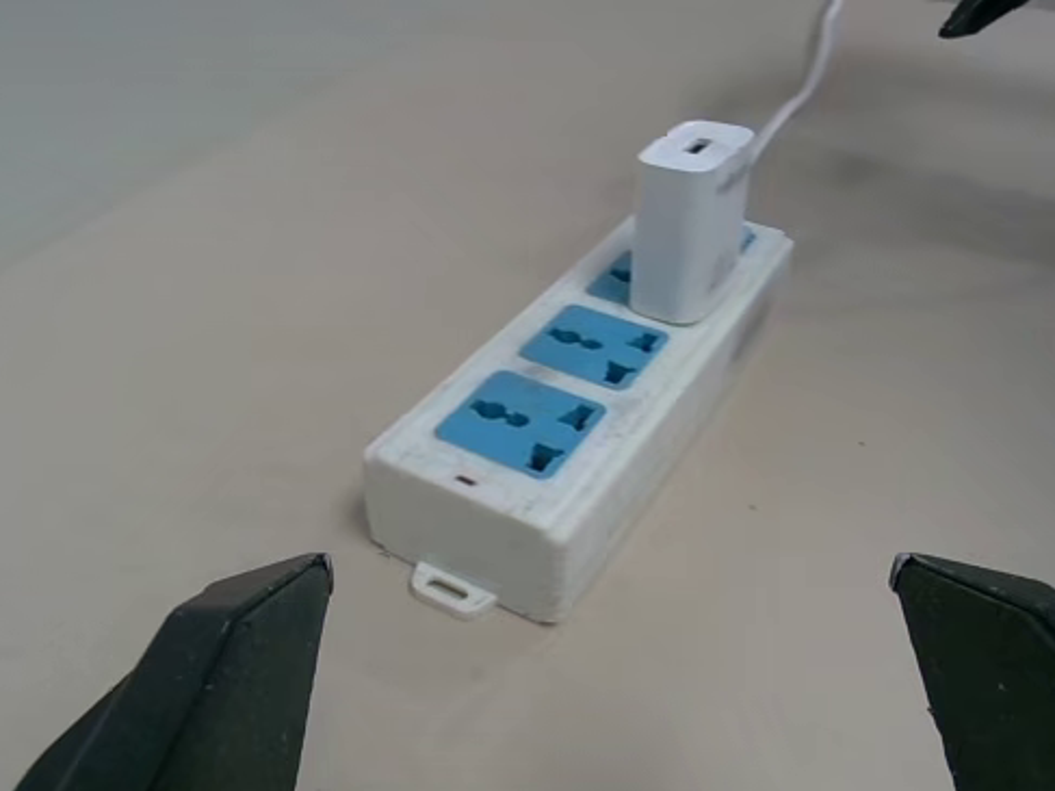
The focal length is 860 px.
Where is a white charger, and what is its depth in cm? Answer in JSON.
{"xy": [694, 170], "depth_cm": 21.5}
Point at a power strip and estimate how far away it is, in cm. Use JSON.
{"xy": [512, 480], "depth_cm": 19.7}
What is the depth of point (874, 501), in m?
0.239
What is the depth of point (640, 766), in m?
0.175
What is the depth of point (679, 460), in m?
0.247
